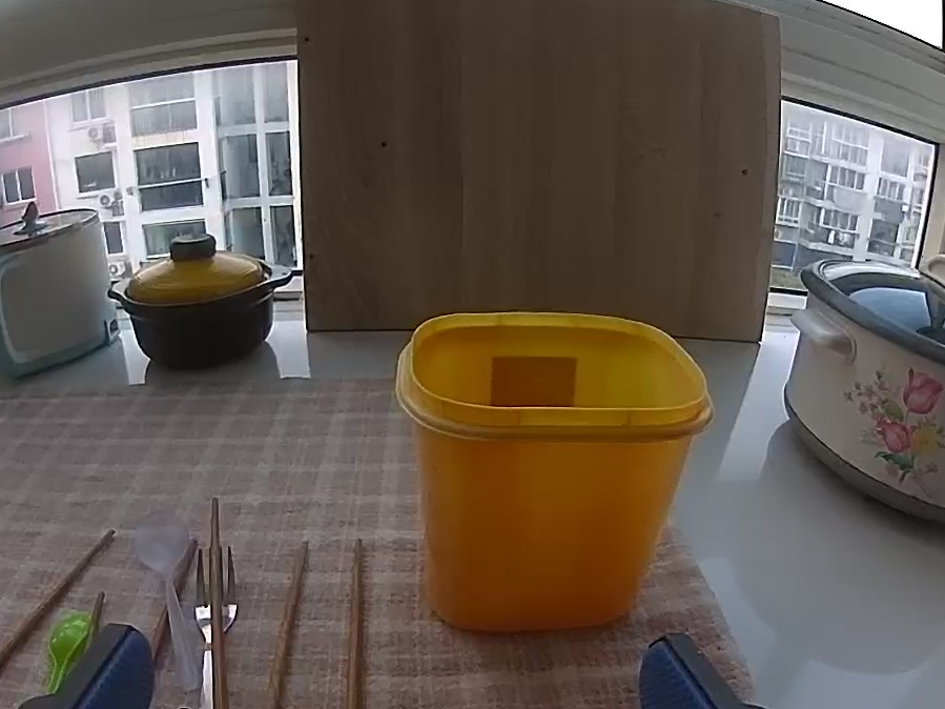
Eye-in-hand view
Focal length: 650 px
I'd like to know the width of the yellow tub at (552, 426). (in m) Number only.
0.117

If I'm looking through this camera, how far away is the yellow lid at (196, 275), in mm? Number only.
600

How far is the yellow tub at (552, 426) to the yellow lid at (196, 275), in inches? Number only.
18.3

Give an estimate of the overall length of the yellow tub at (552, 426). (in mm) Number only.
167

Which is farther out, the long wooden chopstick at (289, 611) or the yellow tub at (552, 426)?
long wooden chopstick

